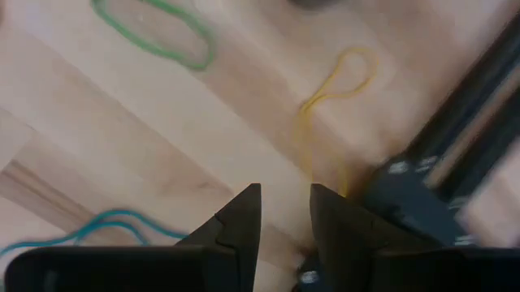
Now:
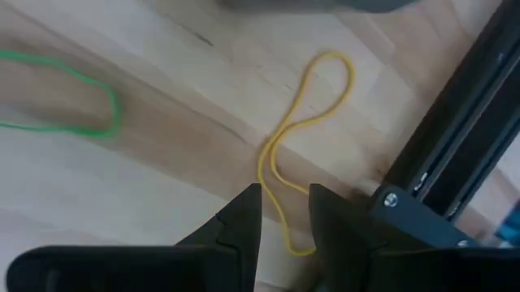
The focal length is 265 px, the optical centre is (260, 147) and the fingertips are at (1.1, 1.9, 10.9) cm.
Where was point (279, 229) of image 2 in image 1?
[303, 180]
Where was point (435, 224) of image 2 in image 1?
[436, 209]
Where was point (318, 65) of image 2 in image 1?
[348, 55]
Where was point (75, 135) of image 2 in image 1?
[181, 66]
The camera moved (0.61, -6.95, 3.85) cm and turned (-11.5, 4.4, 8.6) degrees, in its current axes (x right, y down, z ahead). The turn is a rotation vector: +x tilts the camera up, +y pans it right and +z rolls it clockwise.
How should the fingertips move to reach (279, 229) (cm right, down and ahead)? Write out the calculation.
In image 1: (303, 180)
Lens distortion: small
Without the rotation = (303, 180) rotated by (11.5, -4.4, -8.6) degrees = (283, 122)
Shift in y = 122 - 229 = -107 px
Pixels from centre = 122 - 147 = -25 px
Depth = (focal length * move down - pixels from centre * move ahead) / shift = (265 * (-6.95) - (-25) * 3.85) / (-107) = (-1841.75 - (-96.25)) / (-107) = -1745.5 / (-107) = 16.3 cm
Right of the camera = (x - centre x) * depth / focal length = (279 - 260) * 16.3 / 265 = 1.2 cm
Down from the camera = (y - centre y) * depth / focal length = (229 - 147) * 16.3 / 265 = 5.0 cm
Offset = (right, down, depth) - fingertips = (1.2, 5.0, 16.3) - (1.1, 1.9, 10.9) = (0.1, 3.1, 5.4) cm
Between the fingers? no
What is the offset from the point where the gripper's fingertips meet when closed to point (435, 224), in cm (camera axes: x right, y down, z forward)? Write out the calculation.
In image 1: (436, 209)
Lens distortion: small
Without the rotation = (436, 209) rotated by (11.5, -4.4, -8.6) degrees = (408, 130)
Shift in y = 130 - 224 = -94 px
Pixels from centre = 130 - 147 = -17 px
Depth = (focal length * move down - pixels from centre * move ahead) / shift = (265 * (-6.95) - (-17) * 3.85) / (-94) = (-1841.75 - (-65.45)) / (-94) = -1776.3 / (-94) = 18.9 cm
Right of the camera = (x - centre x) * depth / focal length = (435 - 260) * 18.9 / 265 = 12.5 cm
Down from the camera = (y - centre y) * depth / focal length = (224 - 147) * 18.9 / 265 = 5.5 cm
Offset = (right, down, depth) - fingertips = (12.5, 5.5, 18.9) - (1.1, 1.9, 10.9) = (11.4, 3.6, 8.0) cm
Between the fingers? no
